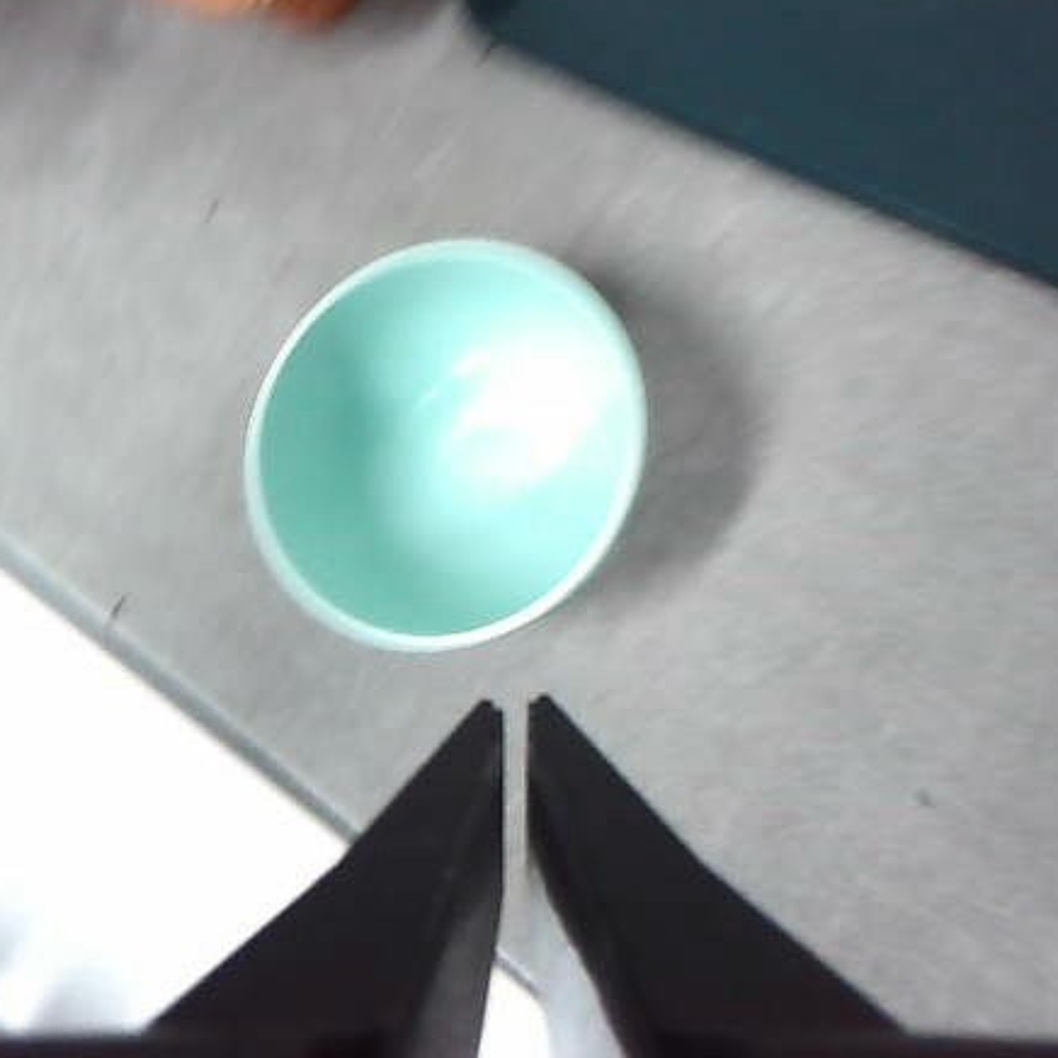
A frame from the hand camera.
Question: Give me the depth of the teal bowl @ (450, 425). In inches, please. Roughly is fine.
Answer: Its depth is about 15 inches.

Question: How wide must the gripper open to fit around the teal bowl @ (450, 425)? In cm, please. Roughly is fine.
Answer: My estimate is 12 centimeters.

